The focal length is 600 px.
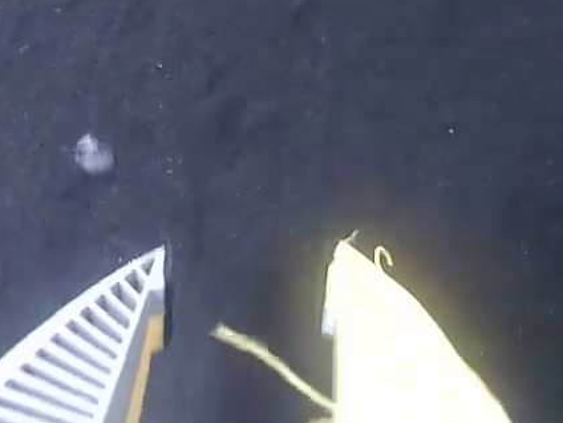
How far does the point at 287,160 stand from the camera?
18.1 centimetres

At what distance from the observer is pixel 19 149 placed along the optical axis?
0.178 metres

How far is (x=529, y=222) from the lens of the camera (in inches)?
7.05

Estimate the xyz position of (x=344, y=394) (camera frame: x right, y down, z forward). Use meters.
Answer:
(0.009, 0.027, 0.092)

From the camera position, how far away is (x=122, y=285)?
0.114 metres

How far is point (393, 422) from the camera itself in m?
0.086

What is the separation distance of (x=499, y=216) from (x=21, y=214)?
0.138 m

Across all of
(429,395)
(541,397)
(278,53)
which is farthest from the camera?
(278,53)

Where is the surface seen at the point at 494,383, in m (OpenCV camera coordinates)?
(0.055, 0.044, 0.166)

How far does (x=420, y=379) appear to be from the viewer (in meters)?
0.094

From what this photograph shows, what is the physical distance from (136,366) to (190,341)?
2.48 inches

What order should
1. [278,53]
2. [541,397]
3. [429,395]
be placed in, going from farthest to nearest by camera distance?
[278,53], [541,397], [429,395]

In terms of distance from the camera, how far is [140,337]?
0.107m

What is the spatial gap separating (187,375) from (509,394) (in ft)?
0.274

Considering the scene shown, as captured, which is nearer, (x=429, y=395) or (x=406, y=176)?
(x=429, y=395)

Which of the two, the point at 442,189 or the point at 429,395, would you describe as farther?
the point at 442,189

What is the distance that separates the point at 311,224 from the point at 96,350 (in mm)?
89

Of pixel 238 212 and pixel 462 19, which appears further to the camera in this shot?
pixel 462 19

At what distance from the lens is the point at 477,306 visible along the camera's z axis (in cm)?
17.2

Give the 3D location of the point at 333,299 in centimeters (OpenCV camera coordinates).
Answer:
(1.0, 1.7, 11.7)

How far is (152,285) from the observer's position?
115 millimetres

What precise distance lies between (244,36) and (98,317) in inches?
4.56

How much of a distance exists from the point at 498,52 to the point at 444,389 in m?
0.134
